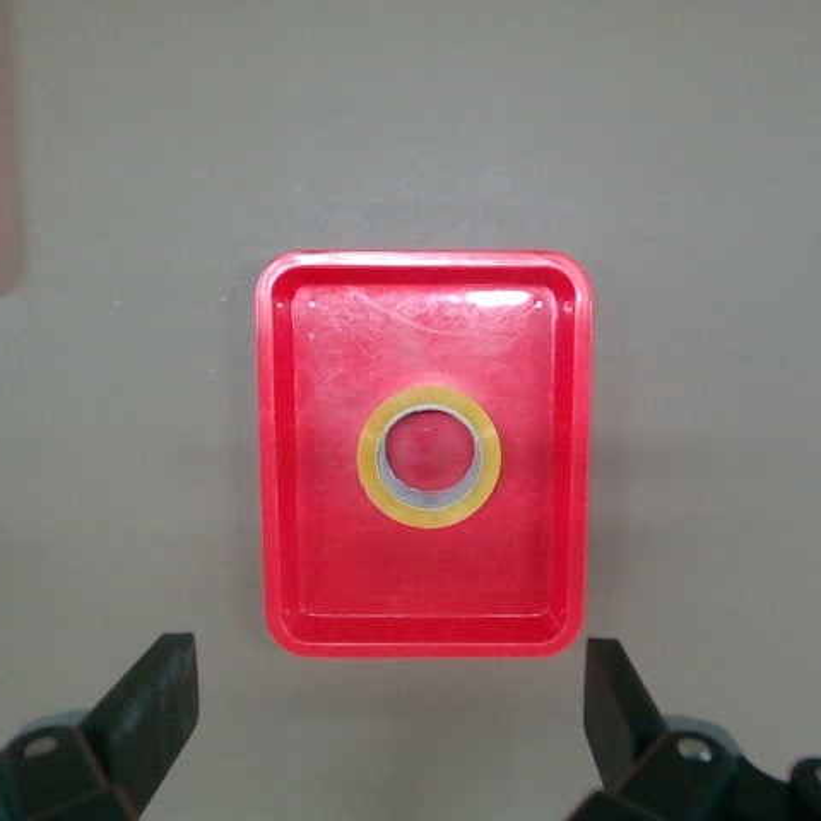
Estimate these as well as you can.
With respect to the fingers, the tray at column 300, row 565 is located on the left.
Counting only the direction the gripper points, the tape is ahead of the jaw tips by 0.398m.
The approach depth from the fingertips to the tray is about 0.397m.
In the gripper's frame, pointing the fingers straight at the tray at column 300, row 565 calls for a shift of 0.108m to the left and 0.118m down.
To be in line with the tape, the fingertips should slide 0.004m to the right.
